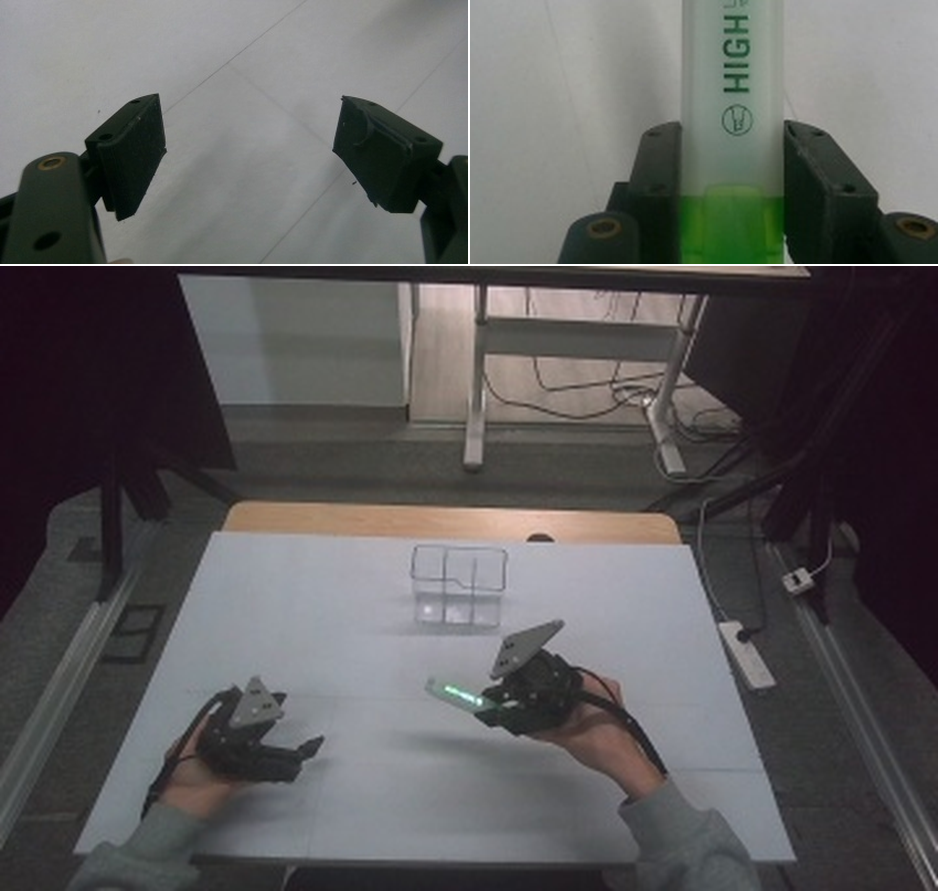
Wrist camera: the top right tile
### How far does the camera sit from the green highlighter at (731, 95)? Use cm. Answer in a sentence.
The green highlighter at (731, 95) appears at a camera distance of 8.5 centimeters.

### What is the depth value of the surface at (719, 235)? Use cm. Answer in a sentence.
From the viewpoint of this photo, the surface at (719, 235) is 8.0 centimeters away.

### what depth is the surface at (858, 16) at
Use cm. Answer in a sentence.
The distance from the camera to the surface at (858, 16) is 21.2 centimeters.

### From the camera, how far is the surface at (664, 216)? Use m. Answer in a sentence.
The depth of the surface at (664, 216) is 0.072 meters.

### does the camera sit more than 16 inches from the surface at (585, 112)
No.

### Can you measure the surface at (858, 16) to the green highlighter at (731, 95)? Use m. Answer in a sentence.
The straight-line distance between the surface at (858, 16) and the green highlighter at (731, 95) is 0.152 meters.

